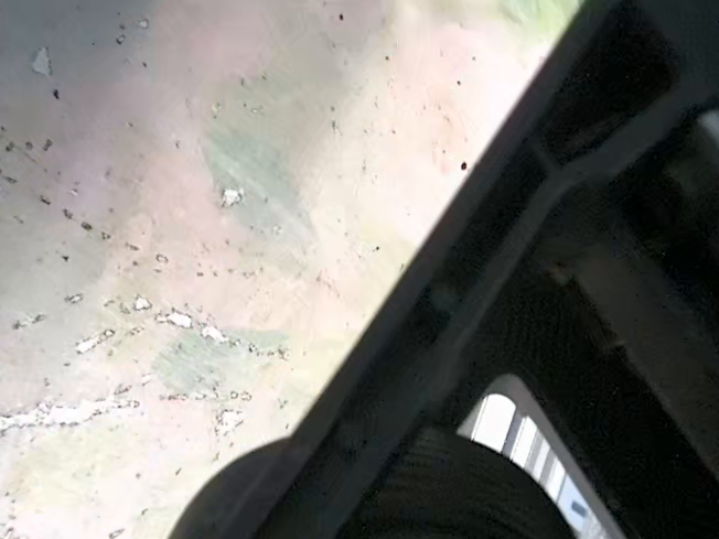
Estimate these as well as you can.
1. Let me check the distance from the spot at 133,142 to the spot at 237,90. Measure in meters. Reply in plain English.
The 3D distance between the spot at 133,142 and the spot at 237,90 comes to 0.037 m.
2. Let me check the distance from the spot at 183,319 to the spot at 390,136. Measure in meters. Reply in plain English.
The 3D distance between the spot at 183,319 and the spot at 390,136 comes to 0.100 m.
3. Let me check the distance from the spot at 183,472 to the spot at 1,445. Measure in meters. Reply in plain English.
The 3D distance between the spot at 183,472 and the spot at 1,445 comes to 0.053 m.
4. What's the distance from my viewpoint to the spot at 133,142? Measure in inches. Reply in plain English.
The camera is separated from the spot at 133,142 by 8.4 in.
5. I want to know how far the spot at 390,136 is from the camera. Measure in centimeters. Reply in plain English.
The range from the camera to the spot at 390,136 is 27.3 cm.
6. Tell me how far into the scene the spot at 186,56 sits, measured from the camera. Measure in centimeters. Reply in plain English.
The spot at 186,56 is at a depth of 22.1 cm.
